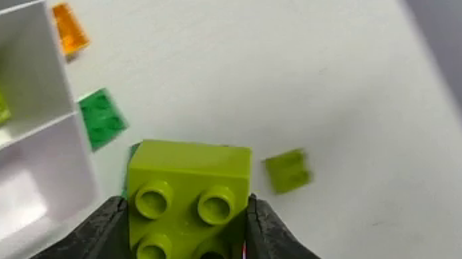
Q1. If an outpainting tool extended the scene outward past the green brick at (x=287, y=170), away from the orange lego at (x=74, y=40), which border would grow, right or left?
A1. Right

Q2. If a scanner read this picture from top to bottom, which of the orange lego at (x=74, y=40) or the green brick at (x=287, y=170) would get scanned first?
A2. The orange lego

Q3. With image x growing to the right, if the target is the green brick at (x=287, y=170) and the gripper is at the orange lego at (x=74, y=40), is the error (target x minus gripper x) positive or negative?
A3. Positive

